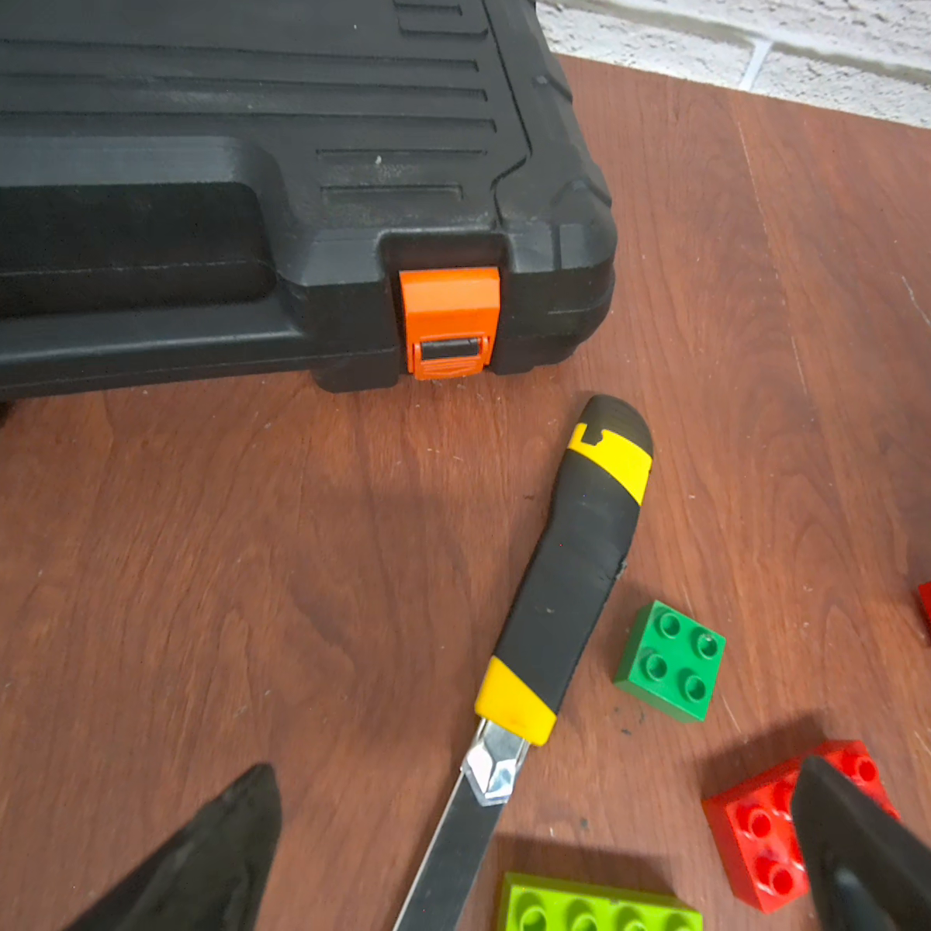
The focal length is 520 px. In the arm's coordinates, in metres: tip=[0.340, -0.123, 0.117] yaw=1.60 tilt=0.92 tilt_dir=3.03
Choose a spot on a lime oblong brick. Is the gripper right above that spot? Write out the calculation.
Lime oblong brick: pixel (545, 903)
Where the gripper would land: (493, 760)
Error right in the picture ≈ 0.018 m
Error up in the picture ≈ -0.038 m
Picture right, in the arm's axes = (cos(yaw), sin(yaw)) = (cos(1.60), sin(1.60)) = (-0.029, 1.000)
Picture up, in the arm's axes = (-sin(yaw), cos(yaw)) = (-1.000, -0.029)
Move = error right × picture right + error up × picture up = 0.018 × (-0.029, 1.000) + (-0.038) × (-1.000, -0.029) = (0.037, 0.019) m
New position = tip + move = (0.340, -0.123) + (0.037, 0.019) = (0.377, -0.104) m
Distance to move = √(0.037² + 0.019²) = 0.042 m
Lined up (within 0.02 m)? 0.042 ≥ 0.02, so no
